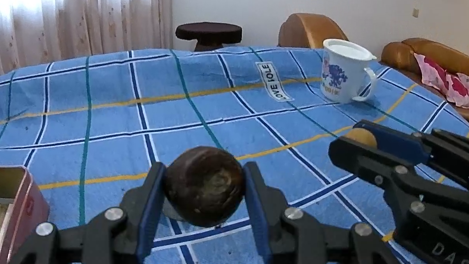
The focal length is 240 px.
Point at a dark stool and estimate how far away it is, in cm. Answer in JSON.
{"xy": [211, 36], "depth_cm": 196.3}
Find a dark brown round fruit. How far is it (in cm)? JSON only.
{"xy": [205, 182], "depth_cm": 10.2}
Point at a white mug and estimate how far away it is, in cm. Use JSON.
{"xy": [346, 60], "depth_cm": 33.8}
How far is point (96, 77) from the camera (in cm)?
35.7
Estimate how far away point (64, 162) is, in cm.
23.2
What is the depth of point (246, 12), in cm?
230.7
